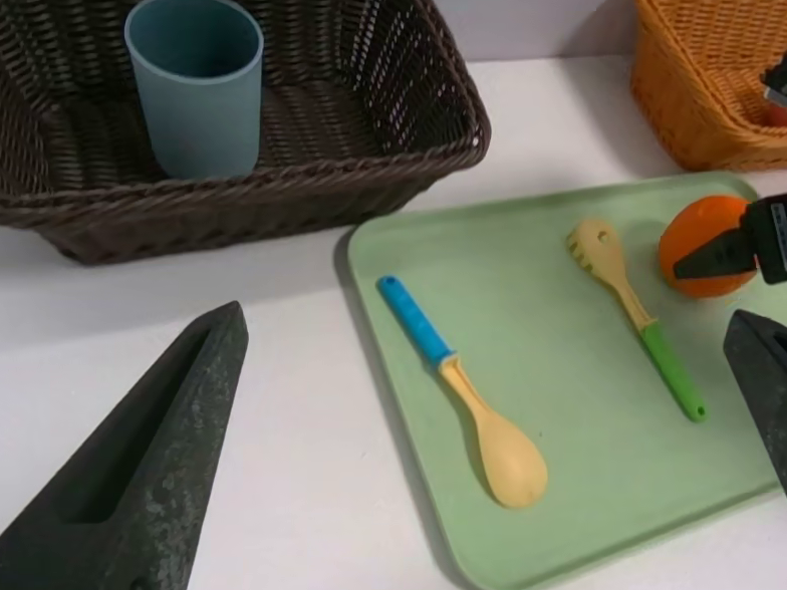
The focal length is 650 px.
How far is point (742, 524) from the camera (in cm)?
42.9
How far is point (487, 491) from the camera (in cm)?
39.8
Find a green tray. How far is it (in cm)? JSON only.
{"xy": [647, 469], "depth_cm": 43.1}
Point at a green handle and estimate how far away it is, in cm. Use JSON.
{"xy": [674, 373], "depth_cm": 46.3}
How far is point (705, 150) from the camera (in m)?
0.548
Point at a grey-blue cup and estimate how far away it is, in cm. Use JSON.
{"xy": [192, 35], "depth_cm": 38.6}
